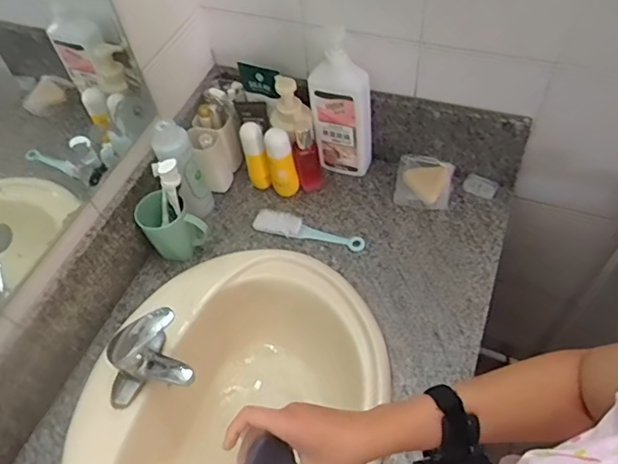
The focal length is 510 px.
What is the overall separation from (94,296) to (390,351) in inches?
18.47

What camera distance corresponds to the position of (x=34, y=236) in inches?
37.57

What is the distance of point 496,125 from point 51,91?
96.0 cm

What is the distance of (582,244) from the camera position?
40.25 inches

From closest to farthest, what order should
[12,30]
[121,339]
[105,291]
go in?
[121,339] → [105,291] → [12,30]

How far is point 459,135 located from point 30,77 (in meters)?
0.999

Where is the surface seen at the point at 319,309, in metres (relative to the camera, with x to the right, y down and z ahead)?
(0.017, 0.126, 0.827)

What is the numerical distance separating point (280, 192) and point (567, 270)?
0.639 m

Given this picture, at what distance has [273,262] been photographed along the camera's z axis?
34.63 inches

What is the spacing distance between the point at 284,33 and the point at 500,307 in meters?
0.836

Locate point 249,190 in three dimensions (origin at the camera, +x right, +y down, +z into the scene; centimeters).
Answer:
(-11.5, -8.1, 99.7)

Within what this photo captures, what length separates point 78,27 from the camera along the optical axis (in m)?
0.958

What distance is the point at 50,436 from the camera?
0.753 meters

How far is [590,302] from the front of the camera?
1.182 metres

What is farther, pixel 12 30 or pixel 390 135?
pixel 12 30

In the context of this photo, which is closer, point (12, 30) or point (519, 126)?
point (519, 126)

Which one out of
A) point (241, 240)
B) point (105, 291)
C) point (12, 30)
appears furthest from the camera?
point (12, 30)

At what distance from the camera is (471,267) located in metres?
0.851

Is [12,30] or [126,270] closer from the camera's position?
[126,270]

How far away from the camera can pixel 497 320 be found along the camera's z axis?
131.4 cm

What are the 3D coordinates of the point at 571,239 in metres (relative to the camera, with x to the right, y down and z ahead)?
(0.521, 0.015, 1.020)

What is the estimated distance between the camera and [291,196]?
0.971 meters

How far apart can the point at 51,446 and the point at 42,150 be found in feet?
2.029
